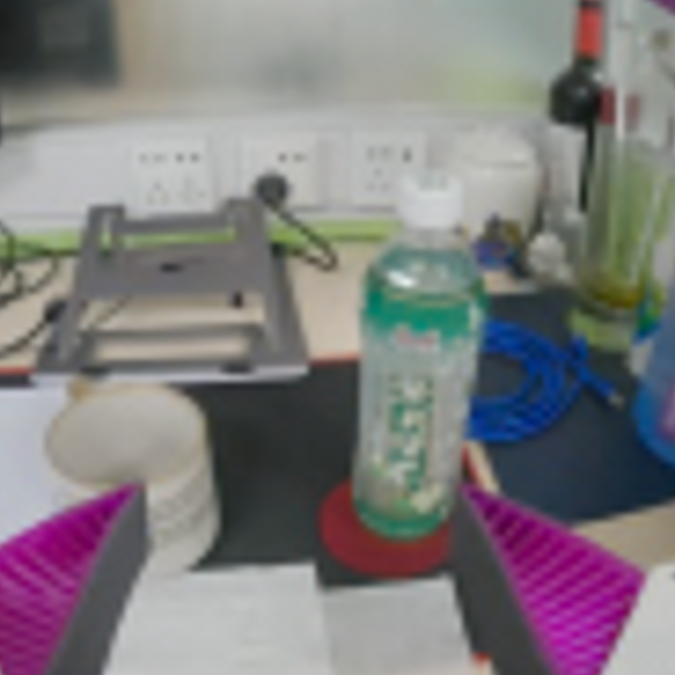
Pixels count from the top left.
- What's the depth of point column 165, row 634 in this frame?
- 31.4 centimetres.
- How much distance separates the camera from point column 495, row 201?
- 58.5 centimetres.
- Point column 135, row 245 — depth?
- 62.4 centimetres.
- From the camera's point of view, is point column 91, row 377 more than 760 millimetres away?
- No.
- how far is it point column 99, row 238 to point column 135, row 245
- 5.0 centimetres.
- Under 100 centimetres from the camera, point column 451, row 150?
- Yes.
